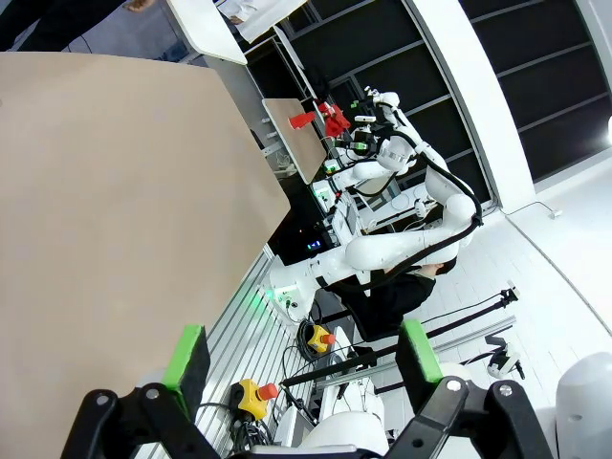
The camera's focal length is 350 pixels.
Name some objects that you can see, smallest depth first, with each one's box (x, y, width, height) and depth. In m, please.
small wooden table: [0, 53, 289, 406]; 0.552 m
white table: [167, 0, 80, 65]; 1.185 m
small wooden table: [263, 98, 63, 86]; 2.506 m

